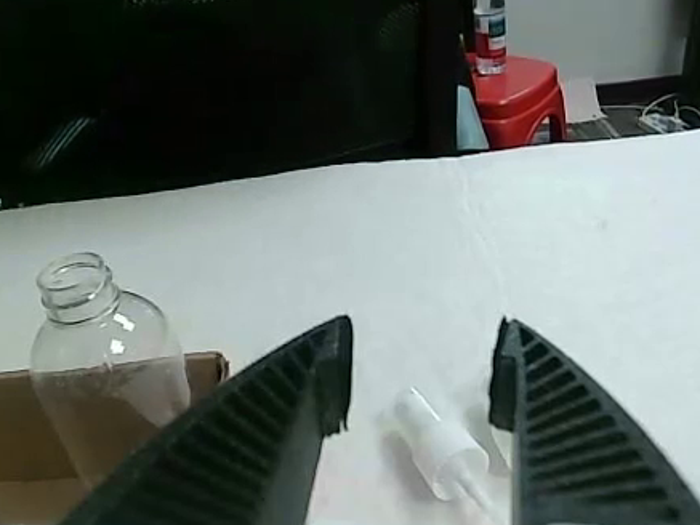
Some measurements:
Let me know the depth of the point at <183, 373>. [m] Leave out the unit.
0.231
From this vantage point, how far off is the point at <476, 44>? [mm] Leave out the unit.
1351
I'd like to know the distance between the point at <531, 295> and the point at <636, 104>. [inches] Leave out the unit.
60.0
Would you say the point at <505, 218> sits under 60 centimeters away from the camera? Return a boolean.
true
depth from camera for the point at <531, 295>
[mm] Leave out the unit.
344
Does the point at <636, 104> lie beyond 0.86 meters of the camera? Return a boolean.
true
